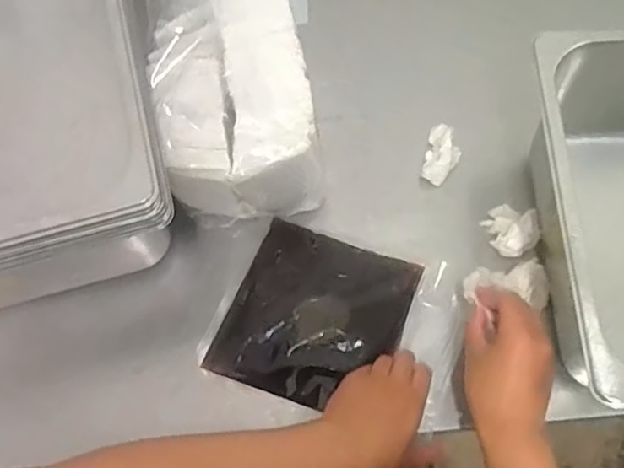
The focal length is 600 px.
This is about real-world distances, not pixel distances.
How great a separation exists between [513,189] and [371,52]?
25.3 cm

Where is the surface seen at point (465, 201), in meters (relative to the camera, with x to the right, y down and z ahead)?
(0.164, -0.035, 0.642)

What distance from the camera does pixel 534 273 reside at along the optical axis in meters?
0.584

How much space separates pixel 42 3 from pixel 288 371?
0.582 meters

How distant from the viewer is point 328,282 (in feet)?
1.921

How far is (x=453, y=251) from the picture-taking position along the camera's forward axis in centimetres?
61.4

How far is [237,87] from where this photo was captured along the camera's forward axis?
542 millimetres

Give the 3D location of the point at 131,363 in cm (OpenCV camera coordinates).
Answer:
(-17.9, 12.8, 59.3)

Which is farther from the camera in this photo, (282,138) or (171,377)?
(171,377)

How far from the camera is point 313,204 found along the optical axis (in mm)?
634

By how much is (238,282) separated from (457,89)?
1.159 feet

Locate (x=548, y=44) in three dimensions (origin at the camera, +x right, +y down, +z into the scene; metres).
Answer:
(0.210, -0.169, 0.533)

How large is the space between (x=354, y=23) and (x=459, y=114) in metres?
0.187

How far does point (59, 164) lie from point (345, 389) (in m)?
0.398

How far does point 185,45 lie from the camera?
55.0 centimetres

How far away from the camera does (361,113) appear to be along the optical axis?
2.313 ft

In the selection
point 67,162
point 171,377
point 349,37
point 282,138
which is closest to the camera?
point 282,138

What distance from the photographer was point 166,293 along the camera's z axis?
0.613m

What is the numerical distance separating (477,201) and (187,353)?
338mm

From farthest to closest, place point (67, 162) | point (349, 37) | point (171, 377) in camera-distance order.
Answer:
point (349, 37) → point (67, 162) → point (171, 377)

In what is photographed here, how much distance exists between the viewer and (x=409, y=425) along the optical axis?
0.497m

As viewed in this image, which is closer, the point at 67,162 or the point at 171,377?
the point at 171,377
